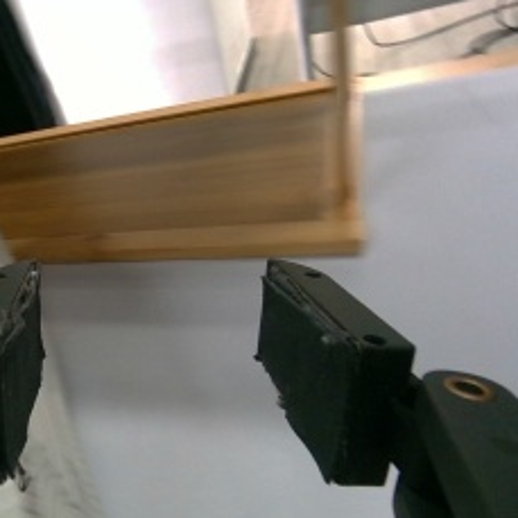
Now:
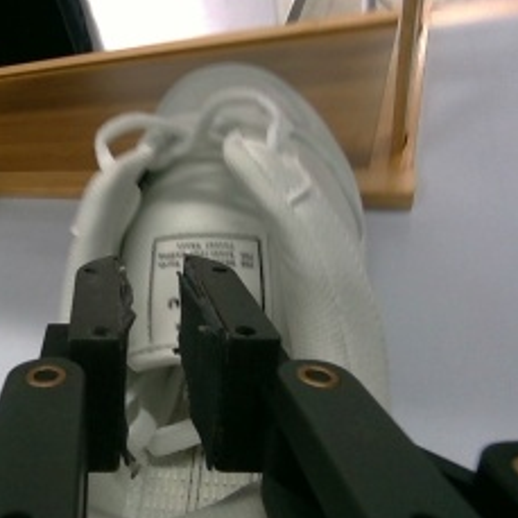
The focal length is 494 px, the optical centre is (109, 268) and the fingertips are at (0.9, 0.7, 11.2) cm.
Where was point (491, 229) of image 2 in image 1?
[437, 267]
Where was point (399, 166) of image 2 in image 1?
[345, 215]
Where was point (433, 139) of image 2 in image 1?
[376, 189]
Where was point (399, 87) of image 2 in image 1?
[338, 147]
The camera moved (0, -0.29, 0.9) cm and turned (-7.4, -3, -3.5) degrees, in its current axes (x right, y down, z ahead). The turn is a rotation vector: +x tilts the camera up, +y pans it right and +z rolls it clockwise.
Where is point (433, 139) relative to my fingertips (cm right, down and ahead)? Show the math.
Match in image 1: (376, 189)
Lens distortion: small
Corrected for the turn = (376, 189) rotated by (7.4, 3, 3.5) degrees = (425, 137)
Disparity in x = 425 − 433 = -8 px, too small to triangulate
Estimated depth ≈ 27.2 cm
Right of the camera ≈ 18.0 cm
Down from the camera ≈ -7.2 cm
Offset = (right, down, depth) − fingertips = (18.0, -7.2, 27.2) − (0.9, 0.7, 11.2) = (17.1, -7.9, 16.0) cm
Is that point where the fingertips would close? no
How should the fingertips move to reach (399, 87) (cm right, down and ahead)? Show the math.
Match in image 1: (338, 147)
Lens distortion: small
Corrected for the turn = (338, 147) rotated by (7.4, 3, 3.5) degrees = (390, 89)
Disparity in x = 390 − 399 = -9 px, too small to triangulate
Estimated depth ≈ 24.1 cm
Right of the camera ≈ 14.3 cm
Down from the camera ≈ -9.0 cm
Offset = (right, down, depth) − fingertips = (14.3, -9.0, 24.1) − (0.9, 0.7, 11.2) = (13.4, -9.7, 12.9) cm
Is that point where the fingertips would close? no
